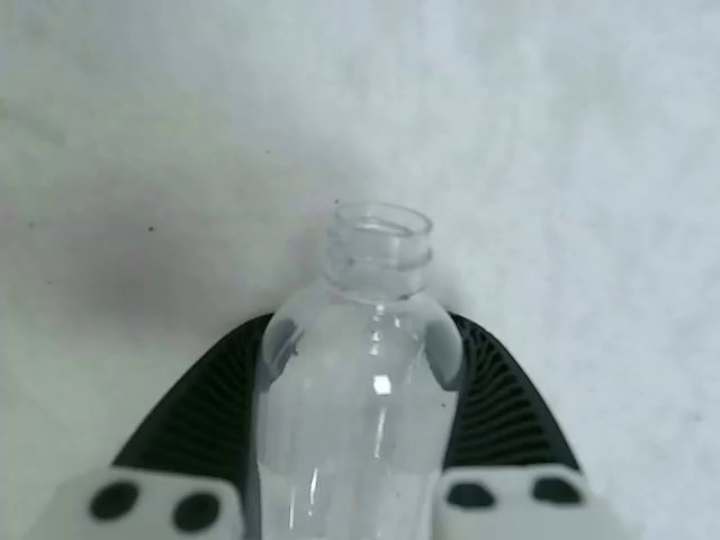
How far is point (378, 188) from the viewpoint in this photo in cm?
13.1

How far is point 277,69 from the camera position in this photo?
0.395ft

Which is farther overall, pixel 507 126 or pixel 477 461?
pixel 507 126

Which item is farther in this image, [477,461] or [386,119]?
[386,119]

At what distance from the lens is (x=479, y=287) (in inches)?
5.54

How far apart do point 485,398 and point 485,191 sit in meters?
0.055

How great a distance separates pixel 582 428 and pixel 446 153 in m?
0.095

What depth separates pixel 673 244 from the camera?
137mm

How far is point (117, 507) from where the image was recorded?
74 millimetres

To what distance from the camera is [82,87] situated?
0.122 meters

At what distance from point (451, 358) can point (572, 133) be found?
6.3 centimetres

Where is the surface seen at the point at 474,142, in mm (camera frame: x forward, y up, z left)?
(127, 32, -26)

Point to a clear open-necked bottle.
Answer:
[376,393]

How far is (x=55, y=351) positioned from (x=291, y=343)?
2.98 inches

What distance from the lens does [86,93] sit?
0.122 metres

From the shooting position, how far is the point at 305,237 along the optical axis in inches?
5.31

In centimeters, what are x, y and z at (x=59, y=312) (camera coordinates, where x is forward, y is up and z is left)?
(14.3, -1.2, 8.7)
